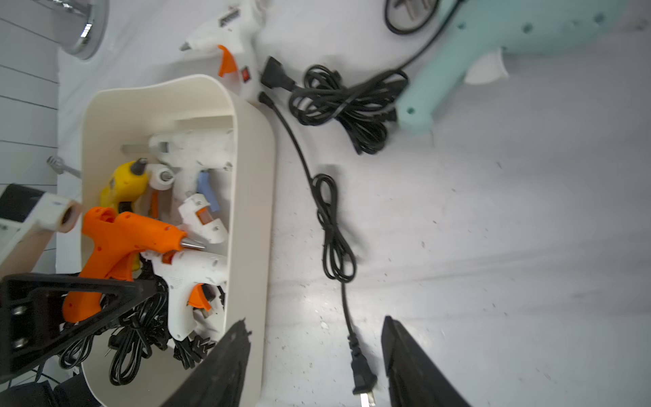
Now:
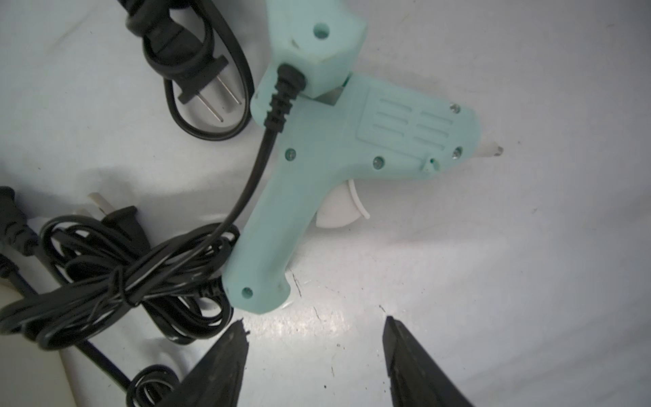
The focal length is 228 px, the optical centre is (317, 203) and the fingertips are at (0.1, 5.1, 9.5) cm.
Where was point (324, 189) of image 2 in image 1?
[481, 49]
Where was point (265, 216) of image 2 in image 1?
[435, 64]
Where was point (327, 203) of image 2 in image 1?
[477, 65]
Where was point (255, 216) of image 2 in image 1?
[425, 69]
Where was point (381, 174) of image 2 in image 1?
[529, 38]
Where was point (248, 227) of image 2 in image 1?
[420, 73]
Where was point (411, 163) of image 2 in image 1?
[556, 26]
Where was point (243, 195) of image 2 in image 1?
[418, 51]
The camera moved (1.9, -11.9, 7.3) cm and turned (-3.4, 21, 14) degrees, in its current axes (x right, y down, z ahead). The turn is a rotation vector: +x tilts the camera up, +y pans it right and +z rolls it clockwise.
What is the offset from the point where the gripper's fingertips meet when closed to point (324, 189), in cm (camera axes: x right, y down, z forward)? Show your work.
Same point in image 1: (481, 49)
Lens distortion: small, but non-square pixels can throw off triangulation
Depth ≈ 10.2 cm
Right of the camera = (x − centre x) × depth / focal length = (324 − 317) × 10.2 / 228 = 0.3 cm
Down from the camera = (y − centre y) × depth / focal length = (189 − 203) × 10.2 / 228 = -0.6 cm
From the fingertips = (right, down, depth) − fingertips = (0.3, -0.6, 10.2) − (0.1, 5.1, 9.5) = (0.2, -5.7, 0.7) cm
Between the fingers? no
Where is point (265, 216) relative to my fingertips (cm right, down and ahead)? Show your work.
Same point in image 1: (435, 64)
Lens distortion: small, but non-square pixels can throw off triangulation
Depth ≈ 10.0 cm
Right of the camera = (x − centre x) × depth / focal length = (265 − 317) × 10.0 / 228 = -2.3 cm
Down from the camera = (y − centre y) × depth / focal length = (216 − 203) × 10.0 / 228 = 0.6 cm
From the fingertips = (right, down, depth) − fingertips = (-2.3, 0.6, 10.0) − (0.1, 5.1, 9.5) = (-2.4, -4.5, 0.5) cm
Between the fingers? no
